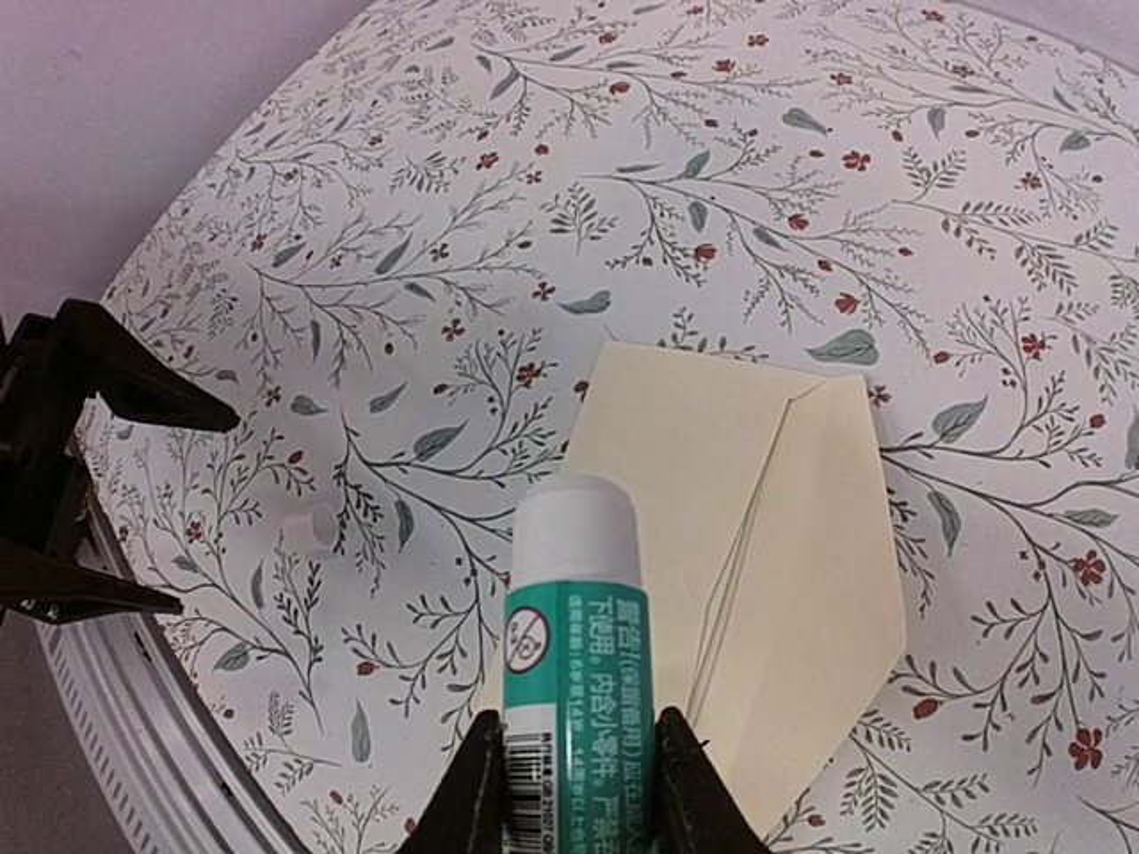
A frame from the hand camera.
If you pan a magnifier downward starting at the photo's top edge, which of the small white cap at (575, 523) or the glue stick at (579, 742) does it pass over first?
The small white cap.
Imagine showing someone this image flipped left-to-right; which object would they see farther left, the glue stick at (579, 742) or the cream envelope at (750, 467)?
The cream envelope.
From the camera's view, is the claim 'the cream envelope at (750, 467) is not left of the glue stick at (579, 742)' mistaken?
No.
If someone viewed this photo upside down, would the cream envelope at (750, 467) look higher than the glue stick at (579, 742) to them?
No.
